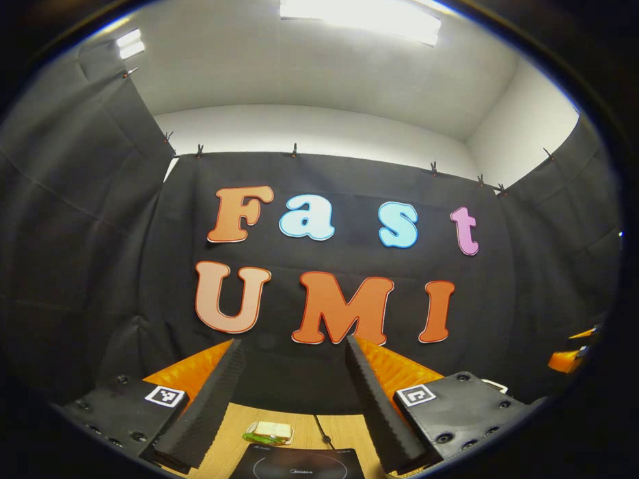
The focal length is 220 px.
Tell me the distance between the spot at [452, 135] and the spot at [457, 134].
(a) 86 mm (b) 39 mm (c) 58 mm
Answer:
(a) 86 mm
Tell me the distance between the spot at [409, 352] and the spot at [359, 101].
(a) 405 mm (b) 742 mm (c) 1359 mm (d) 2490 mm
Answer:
(d) 2490 mm
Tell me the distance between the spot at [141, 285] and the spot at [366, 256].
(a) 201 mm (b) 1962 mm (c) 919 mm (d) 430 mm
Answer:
(c) 919 mm
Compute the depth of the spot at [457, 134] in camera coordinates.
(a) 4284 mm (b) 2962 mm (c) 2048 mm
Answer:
(c) 2048 mm
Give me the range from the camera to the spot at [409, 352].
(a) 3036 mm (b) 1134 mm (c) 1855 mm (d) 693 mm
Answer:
(d) 693 mm
